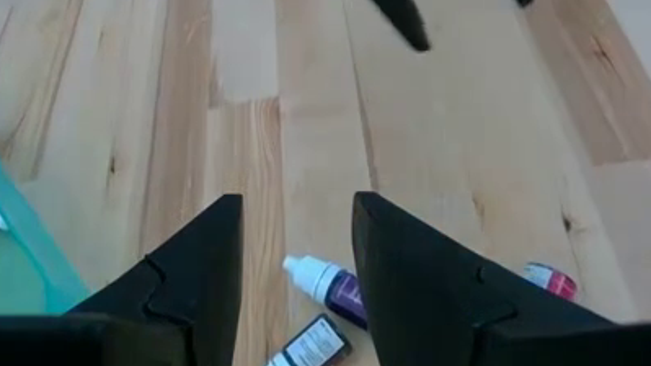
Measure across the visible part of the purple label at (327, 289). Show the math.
Actual span ~ 1.7 cm
Endpoints: (320, 303), (341, 268)
Apparent span = sqrt((341 - 320)**2 + (303 - 268)**2) = 41 px
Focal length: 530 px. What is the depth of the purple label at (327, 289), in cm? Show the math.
Distance = focal length * actual span / apparent span = 530 * 1.7 / 41 = 22.0 cm
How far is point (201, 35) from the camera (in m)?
0.351
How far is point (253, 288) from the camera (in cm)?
24.4
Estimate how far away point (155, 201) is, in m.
0.288
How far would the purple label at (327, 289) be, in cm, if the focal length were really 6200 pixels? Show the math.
Distance = focal length * actual span / apparent span = 6200 * 1.7 / 41 = 257.1 cm
